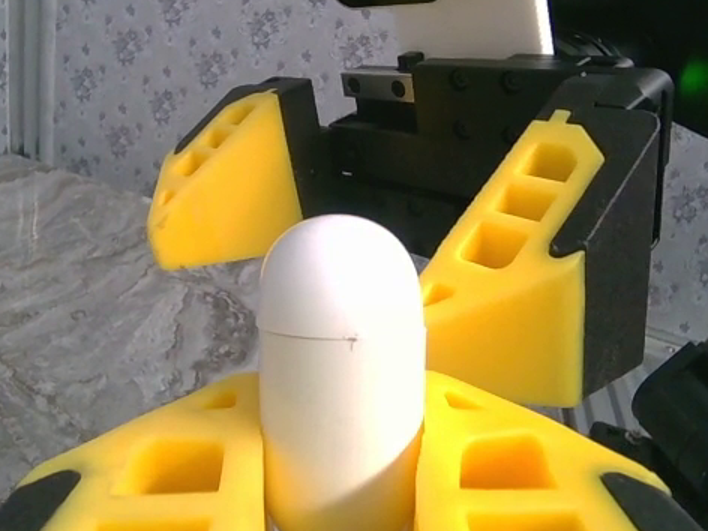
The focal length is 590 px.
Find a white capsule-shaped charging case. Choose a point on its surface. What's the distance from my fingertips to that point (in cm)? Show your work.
Where the fingertips would meet: pixel (336, 412), depth ≈ 9.3 cm
White capsule-shaped charging case: pixel (339, 386), depth ≈ 6.6 cm
Ahead = object depth − fingertip depth = 6.6 − 9.3 = -2.7 cm
Right of the fingertips ≈ 0.0 cm
Down from the fingertips ≈ -1.3 cm
Total distance = √(ahead² + right² + down²) = √((-2.7)² + 0.0² + (-1.3)²) = 3.0 cm
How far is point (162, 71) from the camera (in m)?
0.751
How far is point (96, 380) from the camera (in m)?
0.457
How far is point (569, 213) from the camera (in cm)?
10.9
